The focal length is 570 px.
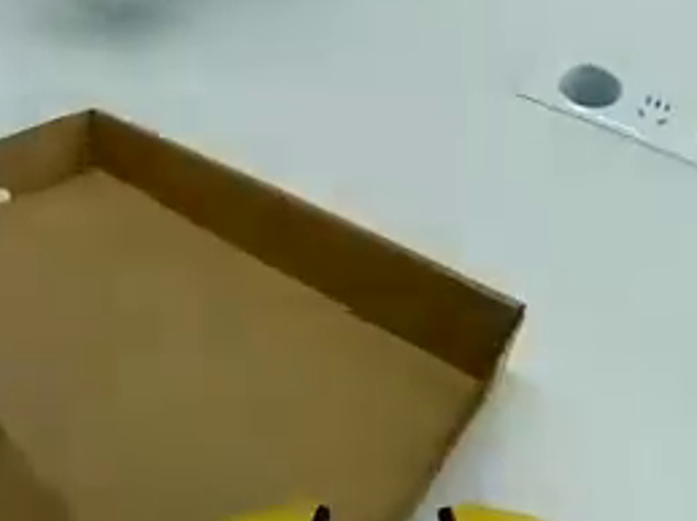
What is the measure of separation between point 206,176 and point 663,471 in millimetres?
263

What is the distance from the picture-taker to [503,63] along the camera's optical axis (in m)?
0.358

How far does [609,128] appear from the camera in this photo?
308 mm

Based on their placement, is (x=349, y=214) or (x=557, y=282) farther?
(x=349, y=214)

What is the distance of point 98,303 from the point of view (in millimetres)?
247

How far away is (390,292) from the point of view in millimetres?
247

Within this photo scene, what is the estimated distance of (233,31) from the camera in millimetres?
452

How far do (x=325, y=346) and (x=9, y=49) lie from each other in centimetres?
60.2

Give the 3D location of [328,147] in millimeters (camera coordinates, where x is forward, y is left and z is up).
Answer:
(346, 13, 70)

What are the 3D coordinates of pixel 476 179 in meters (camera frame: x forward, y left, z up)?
(0.307, -0.071, 0.045)

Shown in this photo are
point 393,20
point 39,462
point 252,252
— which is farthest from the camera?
point 393,20

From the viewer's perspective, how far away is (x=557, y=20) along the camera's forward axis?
375mm

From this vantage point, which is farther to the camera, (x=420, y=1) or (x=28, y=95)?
(x=28, y=95)

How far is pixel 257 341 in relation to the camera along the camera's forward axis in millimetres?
239

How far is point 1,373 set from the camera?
20.0cm

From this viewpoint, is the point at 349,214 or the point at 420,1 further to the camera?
the point at 420,1

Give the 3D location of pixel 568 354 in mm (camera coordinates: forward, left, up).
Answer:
(241, -99, -43)

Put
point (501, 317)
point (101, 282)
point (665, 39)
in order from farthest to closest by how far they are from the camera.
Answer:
point (665, 39)
point (101, 282)
point (501, 317)

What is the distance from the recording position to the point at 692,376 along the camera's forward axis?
8.65 inches

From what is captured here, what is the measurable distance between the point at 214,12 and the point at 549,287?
393mm

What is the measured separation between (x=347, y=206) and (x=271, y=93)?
0.126 m

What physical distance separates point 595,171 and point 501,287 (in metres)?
0.093

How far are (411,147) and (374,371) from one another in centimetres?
15.3
